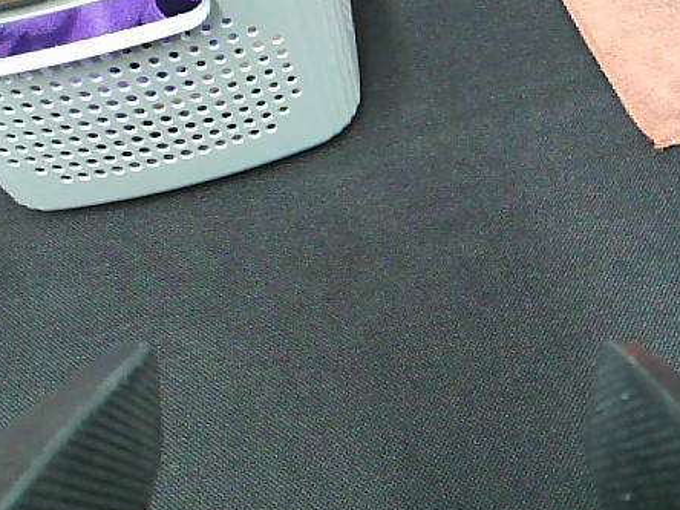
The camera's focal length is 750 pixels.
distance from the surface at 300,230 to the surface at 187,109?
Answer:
I'd say 0.092m.
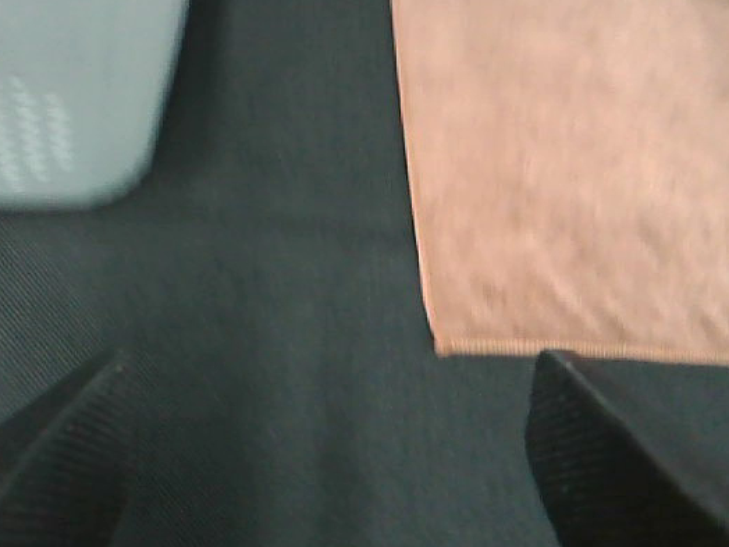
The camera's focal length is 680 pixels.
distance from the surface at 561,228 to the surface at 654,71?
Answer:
I'd say 0.179m.
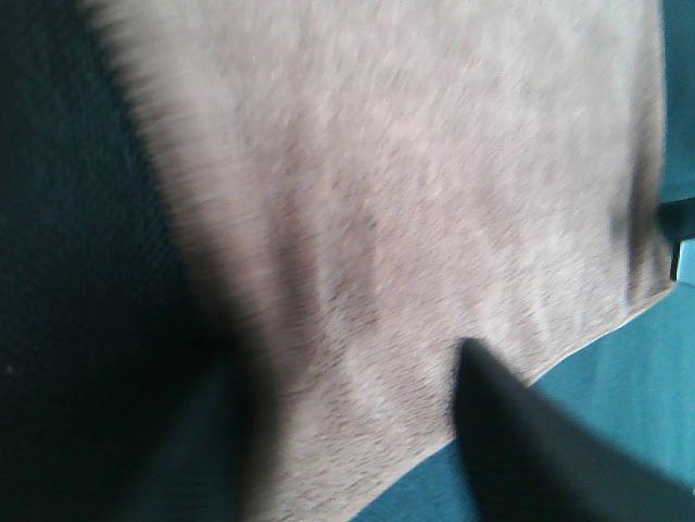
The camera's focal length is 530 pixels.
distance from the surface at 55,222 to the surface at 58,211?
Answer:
I'd say 0.002m.
